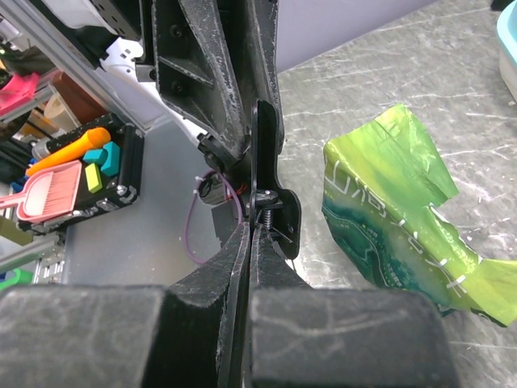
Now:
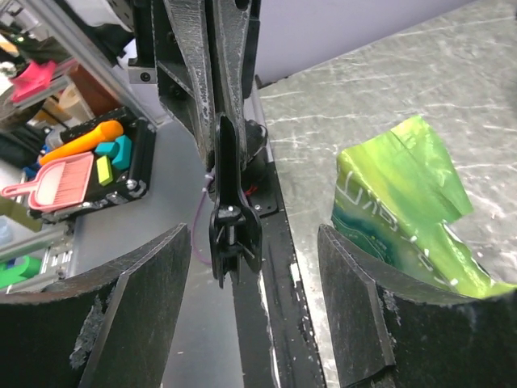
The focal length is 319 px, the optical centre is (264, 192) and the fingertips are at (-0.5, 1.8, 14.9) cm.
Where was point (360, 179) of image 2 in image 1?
[347, 167]
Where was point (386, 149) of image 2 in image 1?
[371, 137]
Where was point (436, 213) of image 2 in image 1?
[423, 197]
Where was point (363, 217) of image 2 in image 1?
[353, 205]
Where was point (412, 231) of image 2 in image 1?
[400, 215]
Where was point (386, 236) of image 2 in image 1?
[376, 223]
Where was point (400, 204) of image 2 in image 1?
[387, 190]
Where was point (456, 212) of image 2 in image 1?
[442, 195]
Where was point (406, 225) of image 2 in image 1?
[394, 210]
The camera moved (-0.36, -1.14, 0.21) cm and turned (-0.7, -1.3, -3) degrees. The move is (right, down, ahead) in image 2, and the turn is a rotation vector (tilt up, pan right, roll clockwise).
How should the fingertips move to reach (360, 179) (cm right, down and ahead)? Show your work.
Match in image 1: (347, 167)
Lens distortion: small
With the camera's turn undone = (347, 167) rotated by (0.7, 1.3, 3) degrees = (356, 168)
Parallax in y = 168 - 179 = -11 px
Pixels from centre = 168 - 192 = -24 px
Depth = (focal length * move down - pixels from centre * move ahead) / parallax = (319 * (-1.14) - (-24) * 0.21) / (-11) = (-363.66 - (-5.04)) / (-11) = -358.62 / (-11) = 32.6 cm
Right of the camera = (x - centre x) * depth / focal length = (360 - 264) * 32.6 / 319 = 9.8 cm
Down from the camera = (y - centre y) * depth / focal length = (179 - 192) * 32.6 / 319 = -1.3 cm
From the fingertips = (right, down, depth) - fingertips = (9.8, -1.3, 32.6) - (-0.5, 1.8, 14.9) = (10.3, -3.1, 17.7) cm
Between the fingers? no
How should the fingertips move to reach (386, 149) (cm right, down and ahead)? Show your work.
Match in image 1: (371, 137)
Lens distortion: small, but the point shifts too little to triangulate reliably
Depth: about 35.9 cm
Right of the camera = (x - centre x) * depth / focal length = (386 - 264) * 35.9 / 319 = 13.7 cm
Down from the camera = (y - centre y) * depth / focal length = (149 - 192) * 35.9 / 319 = -4.8 cm
From the fingertips = (right, down, depth) - fingertips = (13.7, -4.8, 35.9) - (-0.5, 1.8, 14.9) = (14.2, -6.6, 21.0) cm
Between the fingers? no
